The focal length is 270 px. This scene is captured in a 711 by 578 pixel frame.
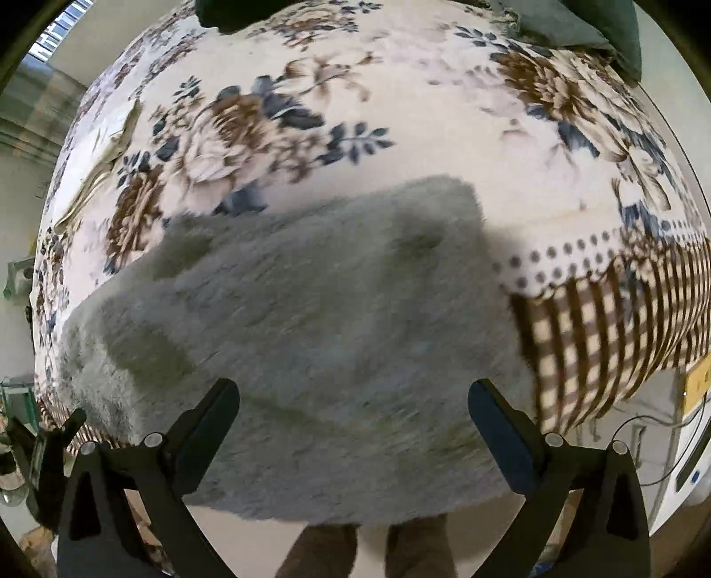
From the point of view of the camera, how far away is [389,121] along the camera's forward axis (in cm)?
22.9

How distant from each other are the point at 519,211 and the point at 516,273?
0.056 metres

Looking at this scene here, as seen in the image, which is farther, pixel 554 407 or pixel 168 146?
pixel 168 146

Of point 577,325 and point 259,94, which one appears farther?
point 259,94

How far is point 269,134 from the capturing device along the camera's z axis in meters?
0.256

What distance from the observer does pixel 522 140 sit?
20.0 centimetres

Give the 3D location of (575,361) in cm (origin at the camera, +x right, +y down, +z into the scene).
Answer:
(18.9, 5.1, 17.3)

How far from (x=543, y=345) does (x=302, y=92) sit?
0.367 m

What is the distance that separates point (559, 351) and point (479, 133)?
0.213m

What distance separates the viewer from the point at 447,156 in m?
0.213

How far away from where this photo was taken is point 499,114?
8.16 inches

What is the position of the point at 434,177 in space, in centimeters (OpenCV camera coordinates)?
(6.9, -10.6, 21.0)

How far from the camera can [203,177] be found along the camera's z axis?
0.271 metres

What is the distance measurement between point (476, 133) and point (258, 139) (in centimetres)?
23.2

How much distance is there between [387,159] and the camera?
224 mm

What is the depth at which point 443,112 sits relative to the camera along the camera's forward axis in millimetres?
219

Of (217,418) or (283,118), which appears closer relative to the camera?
(217,418)

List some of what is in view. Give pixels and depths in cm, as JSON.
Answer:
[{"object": "floral-covered bed", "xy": [400, 111], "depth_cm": 22.8}]
